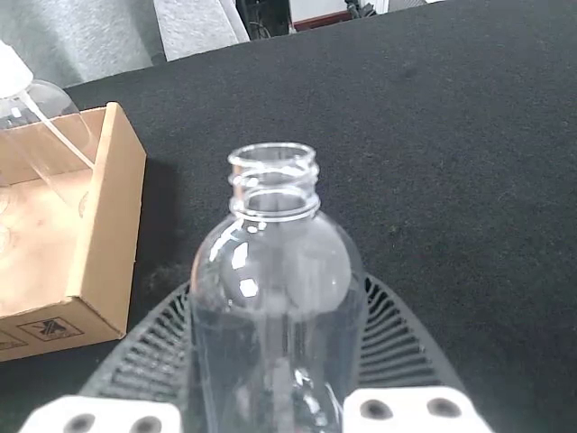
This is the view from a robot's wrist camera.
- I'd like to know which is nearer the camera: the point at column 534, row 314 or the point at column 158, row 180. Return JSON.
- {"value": "point at column 534, row 314"}
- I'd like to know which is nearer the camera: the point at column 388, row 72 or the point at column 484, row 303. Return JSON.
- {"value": "point at column 484, row 303"}
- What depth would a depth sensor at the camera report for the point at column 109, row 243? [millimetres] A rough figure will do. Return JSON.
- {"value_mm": 222}
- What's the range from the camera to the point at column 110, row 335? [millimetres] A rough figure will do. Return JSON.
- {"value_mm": 215}
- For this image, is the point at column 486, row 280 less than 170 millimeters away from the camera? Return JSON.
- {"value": false}
